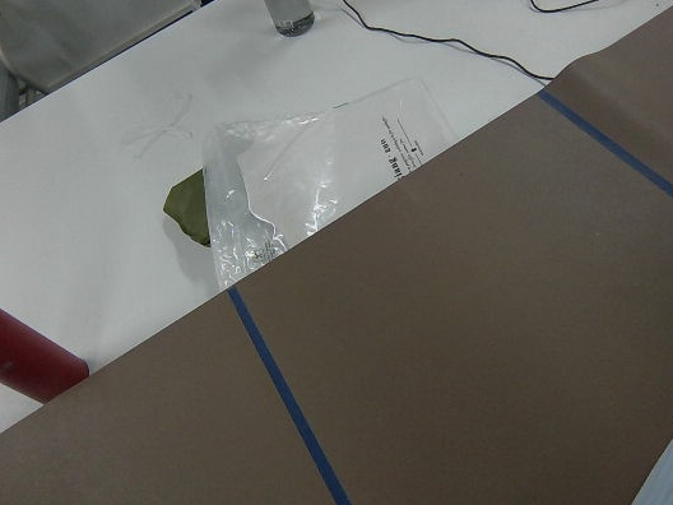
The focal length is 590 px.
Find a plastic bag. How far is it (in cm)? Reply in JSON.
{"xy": [282, 179], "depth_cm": 78.0}
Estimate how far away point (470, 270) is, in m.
0.557
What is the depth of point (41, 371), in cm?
65.5
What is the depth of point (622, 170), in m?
0.579
